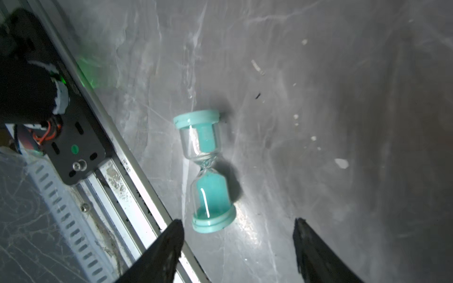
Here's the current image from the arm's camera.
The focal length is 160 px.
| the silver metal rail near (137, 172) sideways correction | 117 millimeters left. |
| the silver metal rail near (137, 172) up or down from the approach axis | Down. |
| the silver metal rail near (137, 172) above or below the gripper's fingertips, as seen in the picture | Above. |
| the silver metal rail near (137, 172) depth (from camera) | 190 millimeters. |
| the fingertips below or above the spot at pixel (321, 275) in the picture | Above. |
